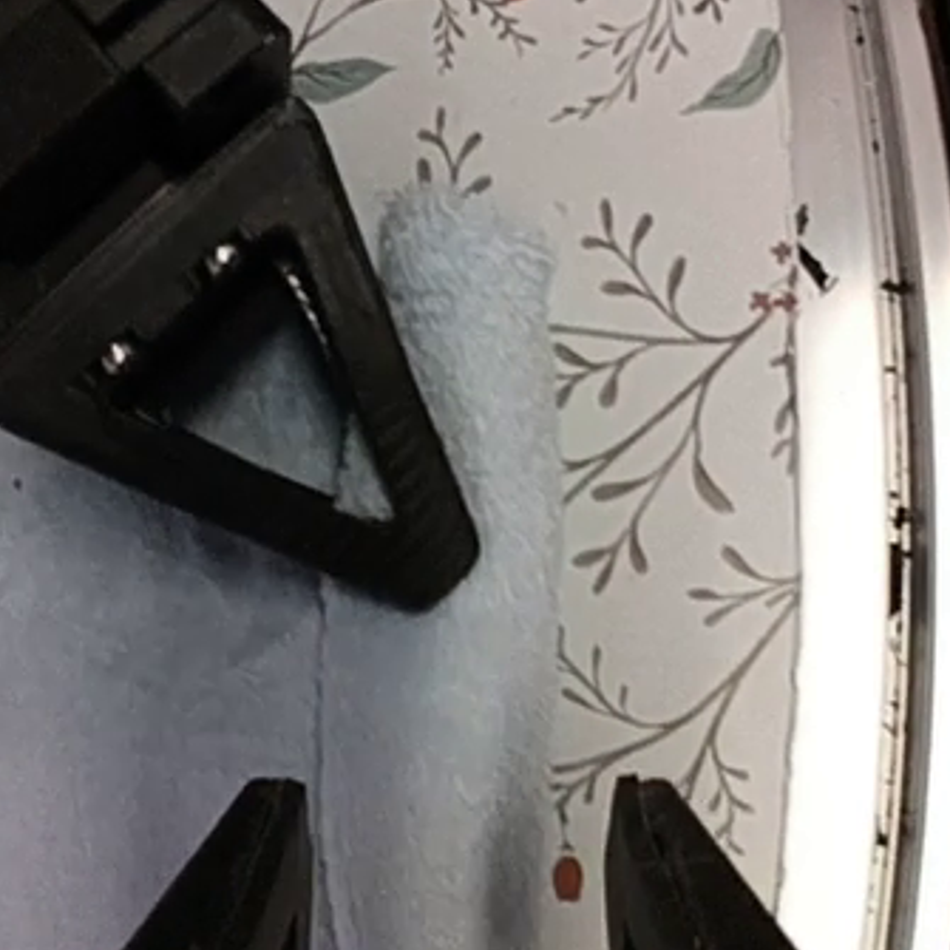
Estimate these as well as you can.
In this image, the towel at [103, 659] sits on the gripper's left.
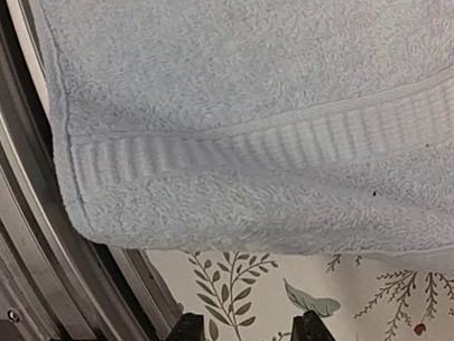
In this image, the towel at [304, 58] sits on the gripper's right.
